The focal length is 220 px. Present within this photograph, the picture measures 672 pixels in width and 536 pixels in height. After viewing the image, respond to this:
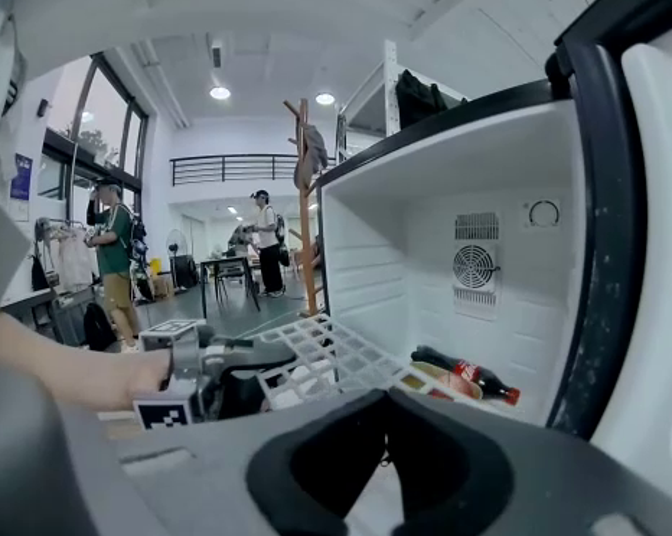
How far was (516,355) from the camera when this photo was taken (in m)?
0.281

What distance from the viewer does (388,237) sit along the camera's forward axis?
466 mm

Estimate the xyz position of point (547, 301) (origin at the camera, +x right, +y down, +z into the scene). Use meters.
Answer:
(0.321, 0.049, 0.234)

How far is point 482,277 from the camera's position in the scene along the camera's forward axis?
1.080 ft

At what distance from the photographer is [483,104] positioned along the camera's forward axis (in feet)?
0.426

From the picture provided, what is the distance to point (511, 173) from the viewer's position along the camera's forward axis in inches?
8.38

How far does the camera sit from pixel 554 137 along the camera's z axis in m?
0.108

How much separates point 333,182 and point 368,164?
9.6 cm

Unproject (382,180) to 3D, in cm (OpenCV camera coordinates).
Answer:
(6.7, -13.4, 31.5)

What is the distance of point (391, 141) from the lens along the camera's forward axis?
0.747 ft

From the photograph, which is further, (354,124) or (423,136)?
(354,124)

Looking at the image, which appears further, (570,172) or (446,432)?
(570,172)

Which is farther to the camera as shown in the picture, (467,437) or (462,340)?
(462,340)

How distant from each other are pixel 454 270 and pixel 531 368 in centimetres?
23.5

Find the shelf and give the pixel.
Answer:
[322,349]

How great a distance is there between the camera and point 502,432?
47 mm

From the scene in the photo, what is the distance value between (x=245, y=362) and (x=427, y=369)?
0.329 meters

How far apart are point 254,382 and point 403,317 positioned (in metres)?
0.372
